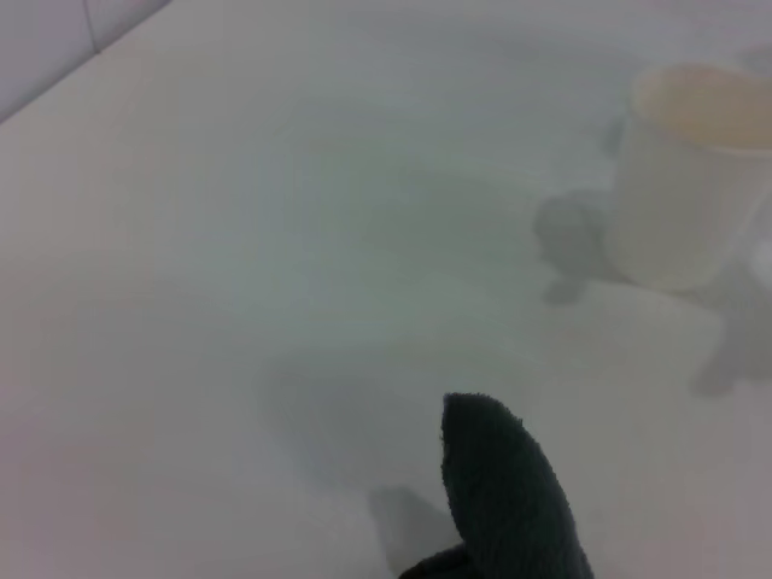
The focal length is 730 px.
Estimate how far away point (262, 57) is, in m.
0.480
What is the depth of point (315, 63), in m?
0.478
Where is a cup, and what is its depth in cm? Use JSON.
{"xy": [695, 156], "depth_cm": 27.2}
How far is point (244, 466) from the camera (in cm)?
25.7
